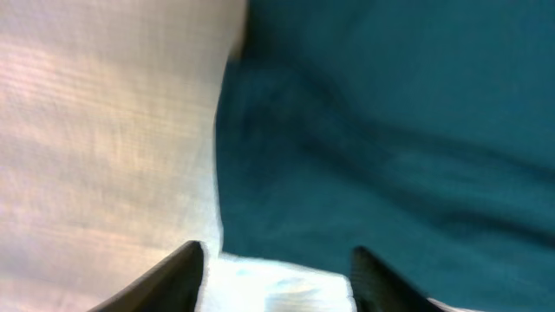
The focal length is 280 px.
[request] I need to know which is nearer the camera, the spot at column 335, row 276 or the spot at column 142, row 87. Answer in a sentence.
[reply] The spot at column 142, row 87 is in front.
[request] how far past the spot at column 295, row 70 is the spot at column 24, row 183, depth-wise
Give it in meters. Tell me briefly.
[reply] Roughly 0.088 meters.
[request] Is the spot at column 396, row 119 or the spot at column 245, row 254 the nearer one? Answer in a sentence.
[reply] The spot at column 396, row 119 is the nearer one.
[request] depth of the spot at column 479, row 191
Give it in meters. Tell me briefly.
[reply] Maybe 0.177 meters.
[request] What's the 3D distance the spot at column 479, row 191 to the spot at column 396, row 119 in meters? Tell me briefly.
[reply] Straight line: 0.075 meters.
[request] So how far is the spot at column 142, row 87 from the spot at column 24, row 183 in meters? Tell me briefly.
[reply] Around 0.166 meters, point to point.
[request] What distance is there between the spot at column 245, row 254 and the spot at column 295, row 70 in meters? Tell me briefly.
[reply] Looks like 0.165 meters.
